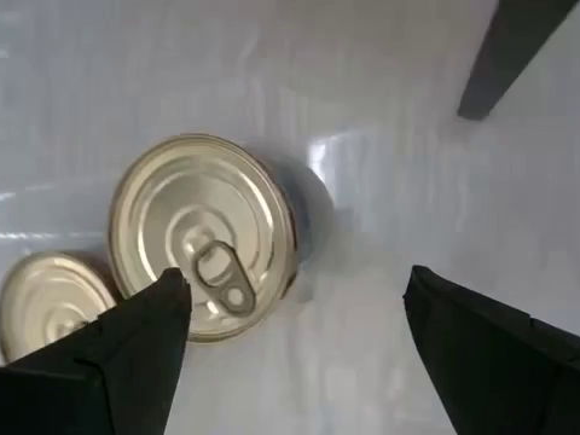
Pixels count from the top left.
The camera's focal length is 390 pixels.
nearer to lens (the surface at (192, 285) / the surface at (259, 328)): The surface at (192, 285).
nearer of the surface at (377, 114) and the surface at (63, 235): The surface at (377, 114).
measured depth of the surface at (336, 355): 19.1 centimeters.
